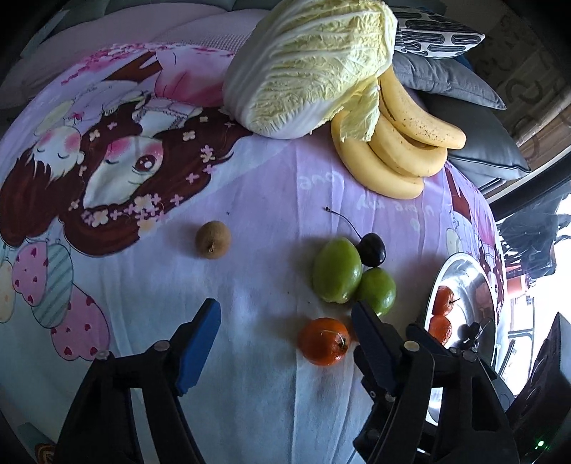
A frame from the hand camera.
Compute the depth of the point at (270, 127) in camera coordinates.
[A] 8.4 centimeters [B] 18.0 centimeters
[B] 18.0 centimeters
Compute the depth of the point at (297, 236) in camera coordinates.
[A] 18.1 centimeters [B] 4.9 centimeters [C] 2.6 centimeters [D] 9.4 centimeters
[A] 18.1 centimeters
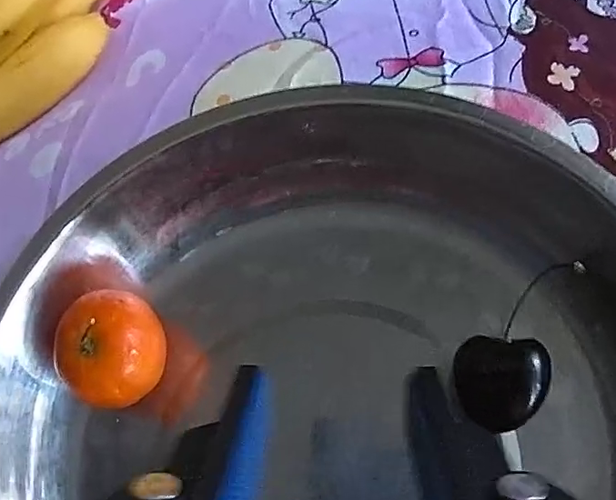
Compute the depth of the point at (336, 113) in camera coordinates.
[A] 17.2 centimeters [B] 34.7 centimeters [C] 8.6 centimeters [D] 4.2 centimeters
[A] 17.2 centimeters
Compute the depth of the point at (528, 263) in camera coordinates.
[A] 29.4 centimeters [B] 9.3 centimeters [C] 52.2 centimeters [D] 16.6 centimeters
[D] 16.6 centimeters
